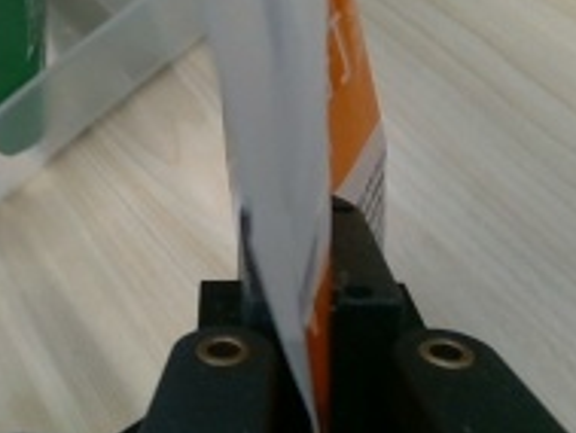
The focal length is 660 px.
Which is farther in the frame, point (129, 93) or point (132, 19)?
point (129, 93)

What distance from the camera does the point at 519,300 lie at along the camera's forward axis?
0.24 metres

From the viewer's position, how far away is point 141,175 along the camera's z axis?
0.29 m

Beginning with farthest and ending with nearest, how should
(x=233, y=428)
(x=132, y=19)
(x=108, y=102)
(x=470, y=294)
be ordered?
(x=108, y=102) → (x=132, y=19) → (x=470, y=294) → (x=233, y=428)

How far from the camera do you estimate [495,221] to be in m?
0.25

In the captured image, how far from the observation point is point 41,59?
0.833 feet

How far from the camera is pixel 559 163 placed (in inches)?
10.06

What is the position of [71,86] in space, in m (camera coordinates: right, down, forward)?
(-0.090, -0.054, 0.267)

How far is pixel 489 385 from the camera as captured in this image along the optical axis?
68 millimetres

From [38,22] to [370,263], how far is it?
0.21 meters

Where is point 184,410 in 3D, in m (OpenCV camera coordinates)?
(-0.010, 0.018, 0.063)

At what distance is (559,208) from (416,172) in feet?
0.17

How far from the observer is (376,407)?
78 millimetres

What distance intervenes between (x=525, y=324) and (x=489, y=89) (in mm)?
98

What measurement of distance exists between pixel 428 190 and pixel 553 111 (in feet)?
0.19

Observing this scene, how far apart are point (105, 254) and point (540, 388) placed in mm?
170

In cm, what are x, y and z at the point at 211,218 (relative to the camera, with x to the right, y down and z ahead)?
(-3.2, 0.1, 27.1)

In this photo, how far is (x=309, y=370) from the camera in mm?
78

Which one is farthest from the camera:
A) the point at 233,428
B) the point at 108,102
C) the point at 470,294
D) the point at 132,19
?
the point at 108,102

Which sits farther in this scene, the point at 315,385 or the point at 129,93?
the point at 129,93

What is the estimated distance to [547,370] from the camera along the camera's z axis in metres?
0.22

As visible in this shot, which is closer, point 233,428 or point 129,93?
point 233,428

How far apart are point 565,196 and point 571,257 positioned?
0.02m
